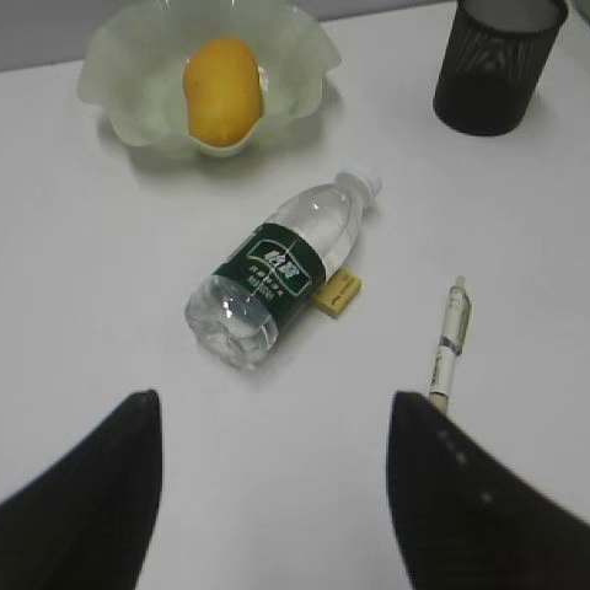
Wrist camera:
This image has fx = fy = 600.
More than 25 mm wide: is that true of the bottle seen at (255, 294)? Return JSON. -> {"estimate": true}
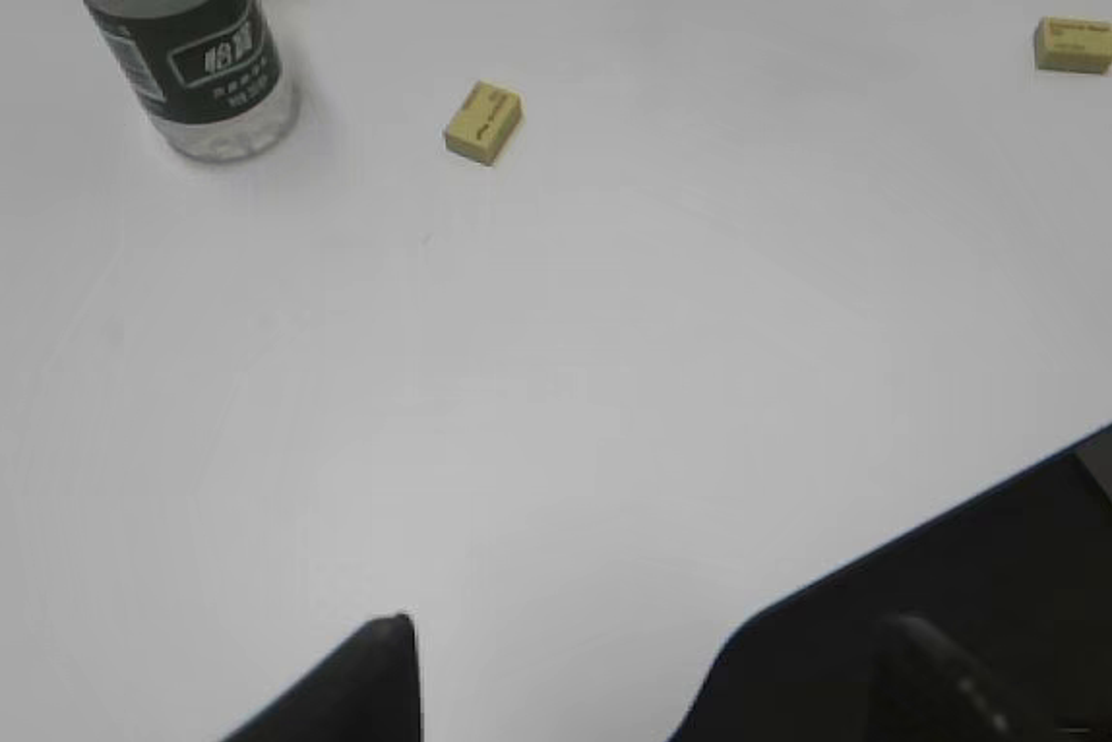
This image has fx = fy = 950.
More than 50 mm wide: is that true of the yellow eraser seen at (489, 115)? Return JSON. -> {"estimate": false}
